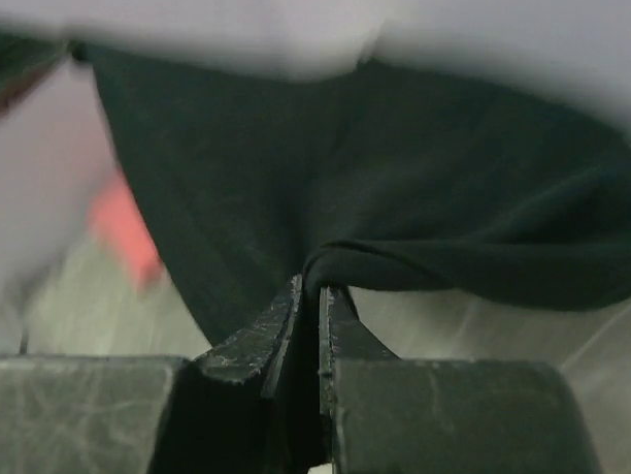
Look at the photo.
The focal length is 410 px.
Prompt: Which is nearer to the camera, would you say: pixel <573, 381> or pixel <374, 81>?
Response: Pixel <374, 81>.

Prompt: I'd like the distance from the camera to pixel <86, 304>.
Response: 66.9 cm.

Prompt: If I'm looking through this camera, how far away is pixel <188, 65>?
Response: 33.4 cm.

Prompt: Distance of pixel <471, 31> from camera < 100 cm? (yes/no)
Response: Yes.

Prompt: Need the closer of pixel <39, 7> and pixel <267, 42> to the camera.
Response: Pixel <39, 7>.

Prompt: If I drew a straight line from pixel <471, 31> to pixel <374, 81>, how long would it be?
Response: 30.4 cm.

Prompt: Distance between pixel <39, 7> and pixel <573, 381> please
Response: 83.4 cm.

